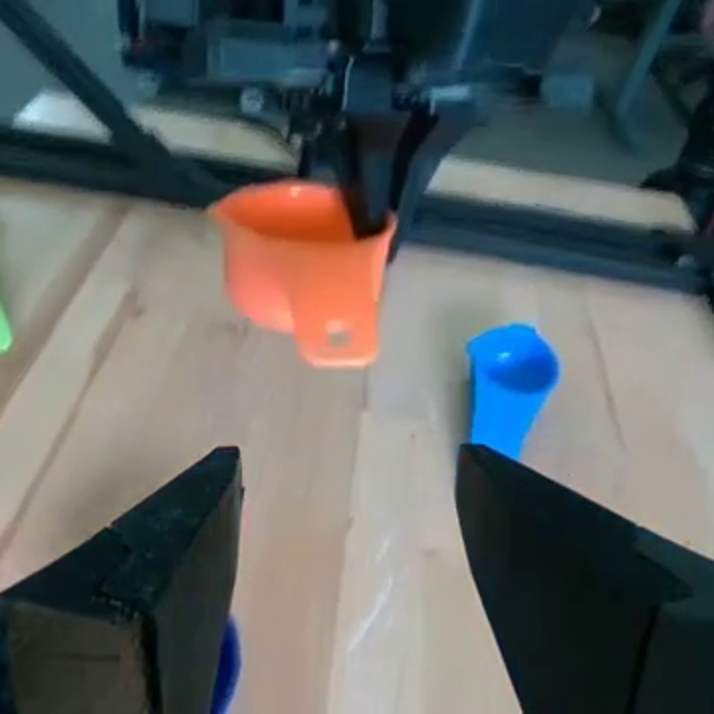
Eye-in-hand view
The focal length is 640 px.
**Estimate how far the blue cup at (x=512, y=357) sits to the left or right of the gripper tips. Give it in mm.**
right 159 mm

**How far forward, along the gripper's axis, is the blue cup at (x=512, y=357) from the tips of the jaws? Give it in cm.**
35.2 cm

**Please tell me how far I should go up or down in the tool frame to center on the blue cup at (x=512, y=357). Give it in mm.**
down 109 mm

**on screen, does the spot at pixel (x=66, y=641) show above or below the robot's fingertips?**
below

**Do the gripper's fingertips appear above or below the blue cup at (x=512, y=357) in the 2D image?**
below

